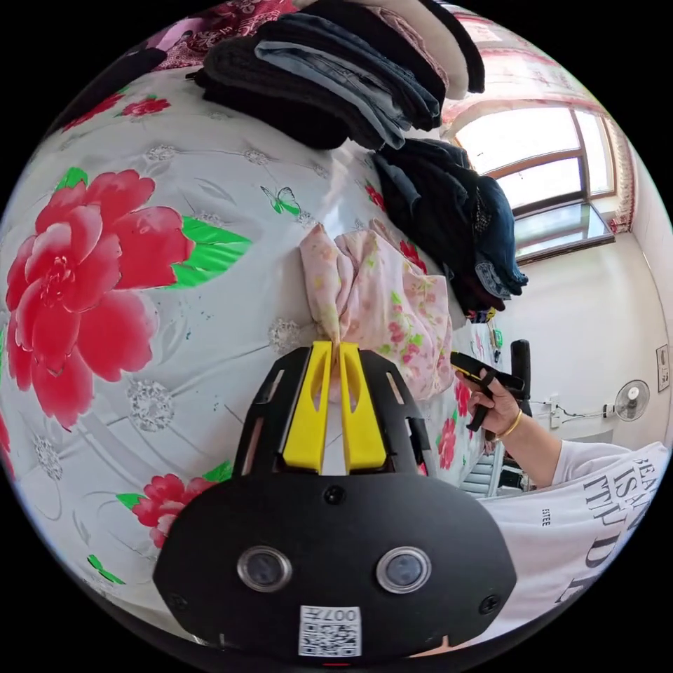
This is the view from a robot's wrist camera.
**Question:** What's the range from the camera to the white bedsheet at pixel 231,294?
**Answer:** roughly 14.7 cm

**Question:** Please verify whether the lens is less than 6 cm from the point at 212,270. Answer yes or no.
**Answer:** no

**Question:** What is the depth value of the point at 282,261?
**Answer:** roughly 18.7 cm

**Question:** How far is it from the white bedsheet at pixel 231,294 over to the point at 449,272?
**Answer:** roughly 71.1 cm

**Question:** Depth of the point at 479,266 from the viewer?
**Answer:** roughly 51.7 cm

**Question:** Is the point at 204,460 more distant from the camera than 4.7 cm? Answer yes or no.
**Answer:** yes

